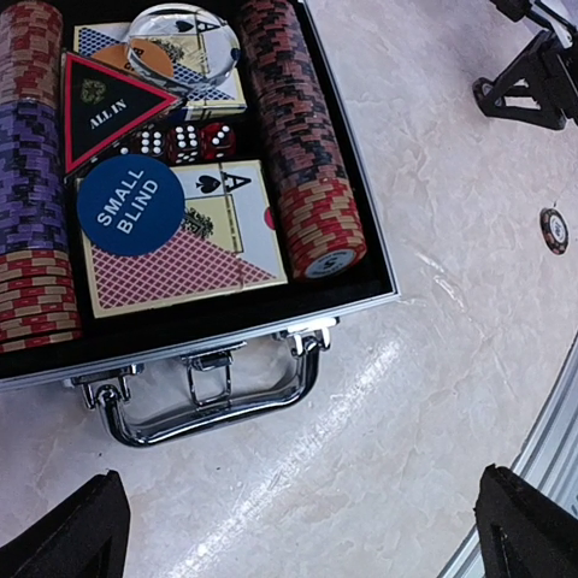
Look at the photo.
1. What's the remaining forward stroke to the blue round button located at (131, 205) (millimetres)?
Around 110 millimetres forward.
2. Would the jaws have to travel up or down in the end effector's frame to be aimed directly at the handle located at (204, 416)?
Move the gripper down.
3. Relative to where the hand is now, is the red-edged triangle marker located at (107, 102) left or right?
Left, no doubt.
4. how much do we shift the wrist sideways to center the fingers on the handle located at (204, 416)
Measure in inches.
Approximately 1.7 inches to the left.
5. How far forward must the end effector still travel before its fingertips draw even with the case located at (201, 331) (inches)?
It's 3.5 inches.
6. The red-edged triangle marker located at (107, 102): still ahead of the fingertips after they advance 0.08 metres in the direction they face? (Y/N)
Y
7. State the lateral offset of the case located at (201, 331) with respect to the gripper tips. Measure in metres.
0.040 metres to the left, approximately.
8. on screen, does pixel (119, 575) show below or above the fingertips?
Pixel (119, 575) appears below the fingertips in the 2D image.
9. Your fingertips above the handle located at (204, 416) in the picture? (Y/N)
N.
